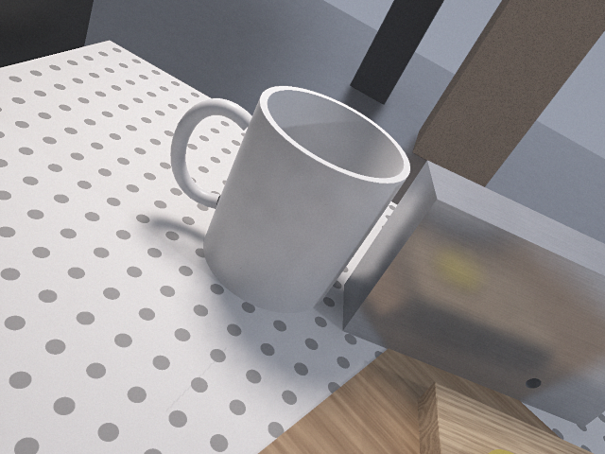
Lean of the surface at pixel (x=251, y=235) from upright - 2°
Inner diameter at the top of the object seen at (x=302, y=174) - 9.0 cm
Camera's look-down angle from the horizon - 32°
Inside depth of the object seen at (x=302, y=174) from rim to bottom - 10.5 cm
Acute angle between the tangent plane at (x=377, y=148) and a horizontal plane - 90°
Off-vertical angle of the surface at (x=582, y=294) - 0°
